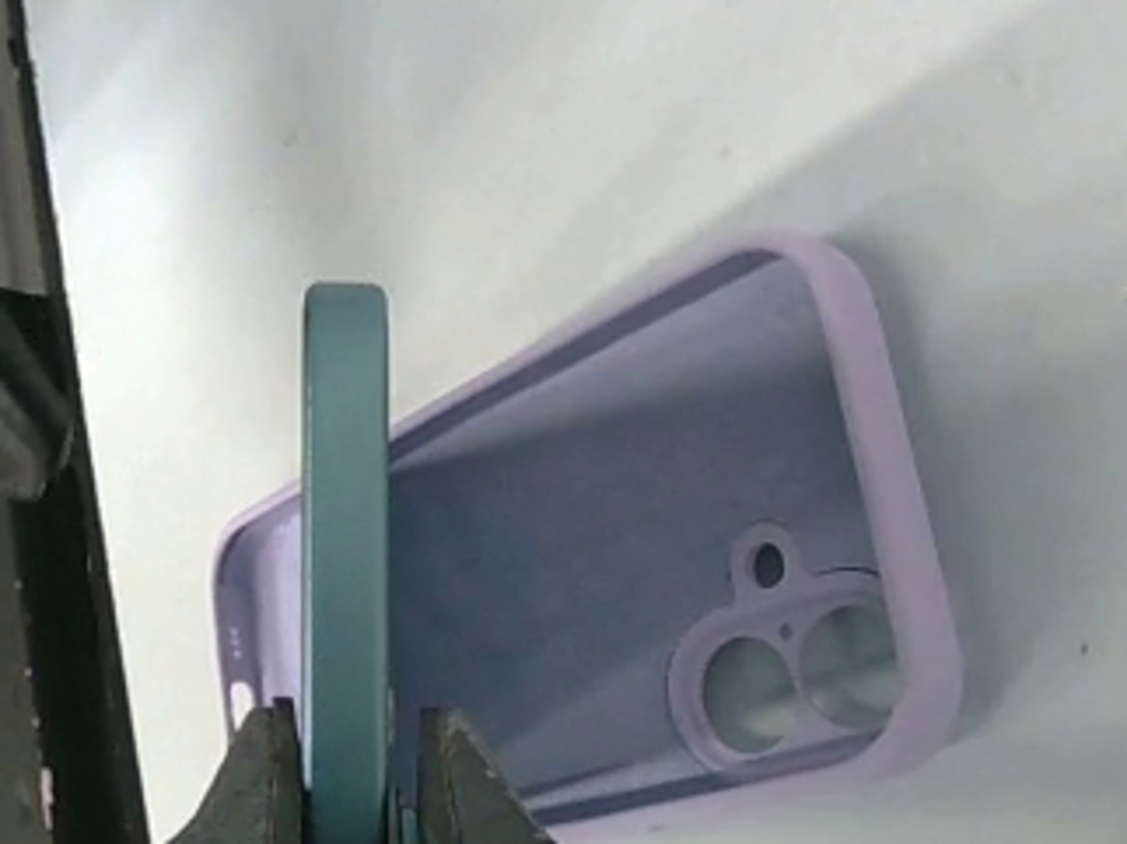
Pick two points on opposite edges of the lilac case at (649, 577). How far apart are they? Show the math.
Physical span: about 7.8 cm
Edges: (594, 317), (698, 806)
Span in pixels = sqrt((698 - 594)^2 + (806 - 317)^2) = 500 px
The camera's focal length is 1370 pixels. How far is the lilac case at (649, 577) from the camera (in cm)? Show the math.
Depth = focal length * physical span / span in pixels = 1370 * 7.8 / 500 = 21.4 cm
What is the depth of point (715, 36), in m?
0.21
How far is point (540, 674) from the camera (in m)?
0.23
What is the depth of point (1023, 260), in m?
0.17
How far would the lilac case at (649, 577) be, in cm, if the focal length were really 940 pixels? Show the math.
Depth = focal length * physical span / span in pixels = 940 * 7.8 / 500 = 14.7 cm
